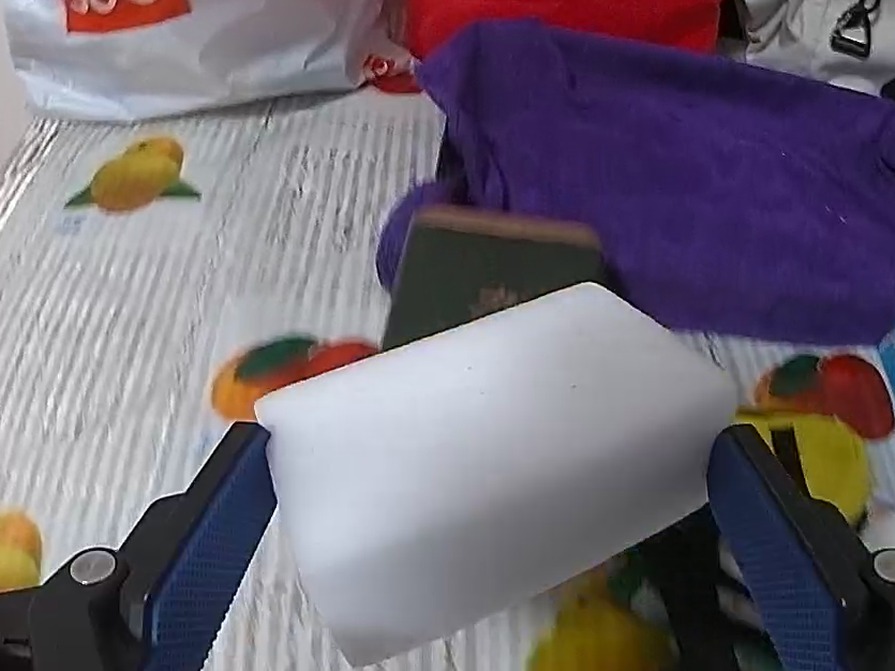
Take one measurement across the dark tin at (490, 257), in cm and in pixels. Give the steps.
Real span ≈ 8.2 cm
Edges: (392, 282), (592, 232)
Span in pixels = √((592 - 392)² + (282 - 232)²) = 206 px
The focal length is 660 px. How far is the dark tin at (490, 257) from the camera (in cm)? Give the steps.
Distance = focal length · real span / span in pixels = 660 · 8.2 / 206 = 26.3 cm
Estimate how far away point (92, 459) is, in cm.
23.5
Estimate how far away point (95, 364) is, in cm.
26.6
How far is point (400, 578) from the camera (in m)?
0.09
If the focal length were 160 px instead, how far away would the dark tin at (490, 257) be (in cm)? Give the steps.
Distance = focal length · real span / span in pixels = 160 · 8.2 / 206 = 6.4 cm
